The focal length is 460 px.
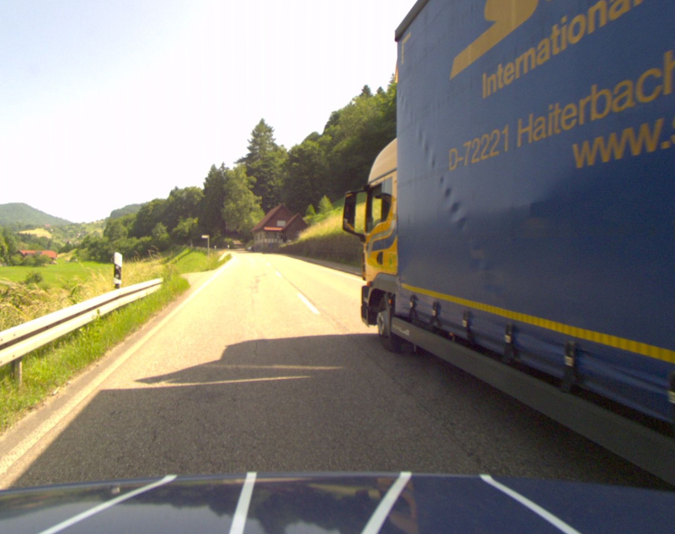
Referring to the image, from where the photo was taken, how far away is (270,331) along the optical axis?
336 inches

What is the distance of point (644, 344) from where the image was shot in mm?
2282

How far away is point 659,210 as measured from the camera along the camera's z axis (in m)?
2.18

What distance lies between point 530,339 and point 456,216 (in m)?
1.27

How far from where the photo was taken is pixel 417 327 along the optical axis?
488 centimetres

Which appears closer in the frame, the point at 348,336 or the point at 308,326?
the point at 348,336

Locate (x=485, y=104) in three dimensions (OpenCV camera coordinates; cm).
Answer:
(102, -119, 352)

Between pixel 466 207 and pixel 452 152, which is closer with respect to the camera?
pixel 466 207

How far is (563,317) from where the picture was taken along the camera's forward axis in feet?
9.11

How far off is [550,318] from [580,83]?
127cm

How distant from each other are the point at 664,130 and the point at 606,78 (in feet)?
1.40

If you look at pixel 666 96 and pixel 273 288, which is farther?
pixel 273 288

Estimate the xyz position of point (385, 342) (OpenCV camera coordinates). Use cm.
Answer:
(55, 101, 648)

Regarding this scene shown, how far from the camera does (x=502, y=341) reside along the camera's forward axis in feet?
11.2

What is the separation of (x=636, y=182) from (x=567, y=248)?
522mm

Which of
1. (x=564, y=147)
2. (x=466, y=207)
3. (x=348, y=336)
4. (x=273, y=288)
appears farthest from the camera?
(x=273, y=288)

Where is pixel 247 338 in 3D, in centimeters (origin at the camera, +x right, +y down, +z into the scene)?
(-165, 123, 782)

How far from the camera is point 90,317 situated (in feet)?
19.2

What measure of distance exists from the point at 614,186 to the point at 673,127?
0.35m

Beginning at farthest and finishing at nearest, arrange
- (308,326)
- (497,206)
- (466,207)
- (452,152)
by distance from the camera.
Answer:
1. (308,326)
2. (452,152)
3. (466,207)
4. (497,206)

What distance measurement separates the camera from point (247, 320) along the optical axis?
31.8 ft

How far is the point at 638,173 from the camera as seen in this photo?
7.49ft

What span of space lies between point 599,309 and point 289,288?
47.2 feet
